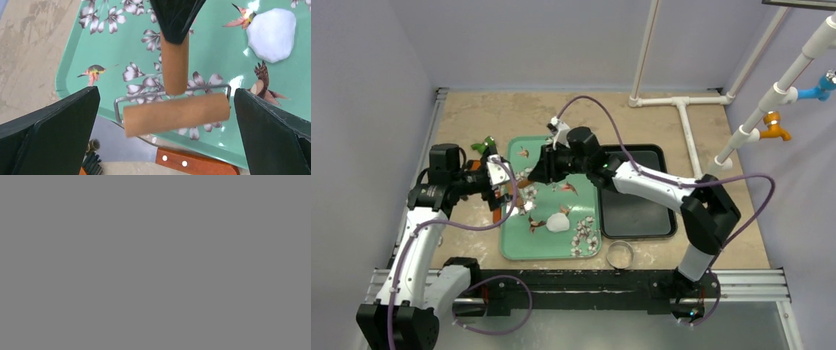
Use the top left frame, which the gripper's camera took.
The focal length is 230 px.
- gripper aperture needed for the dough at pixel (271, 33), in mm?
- 61 mm
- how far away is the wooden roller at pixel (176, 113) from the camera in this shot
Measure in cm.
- 21.3 cm
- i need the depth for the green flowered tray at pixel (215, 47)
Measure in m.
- 0.342 m
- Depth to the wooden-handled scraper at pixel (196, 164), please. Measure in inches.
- 11.8 in
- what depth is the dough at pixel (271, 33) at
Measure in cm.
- 30.0 cm
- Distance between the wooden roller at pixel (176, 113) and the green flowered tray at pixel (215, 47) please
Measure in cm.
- 15.6 cm
